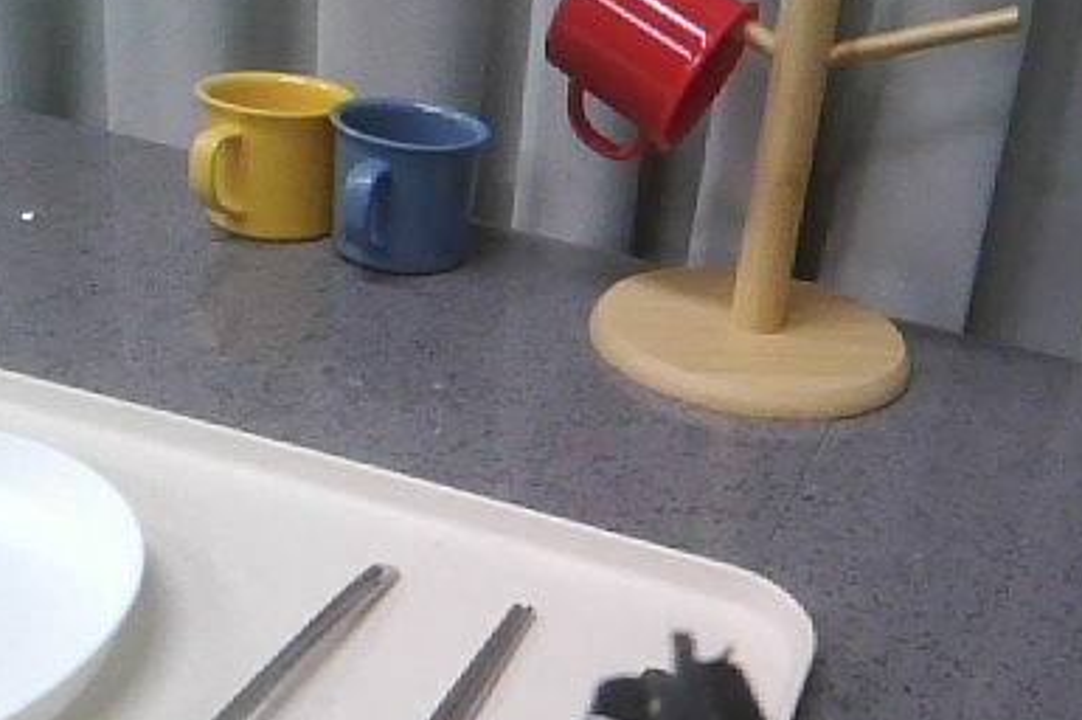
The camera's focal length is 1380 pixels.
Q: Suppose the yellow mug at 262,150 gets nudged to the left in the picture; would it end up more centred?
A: No.
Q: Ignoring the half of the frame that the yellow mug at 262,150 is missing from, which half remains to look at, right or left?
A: Left.
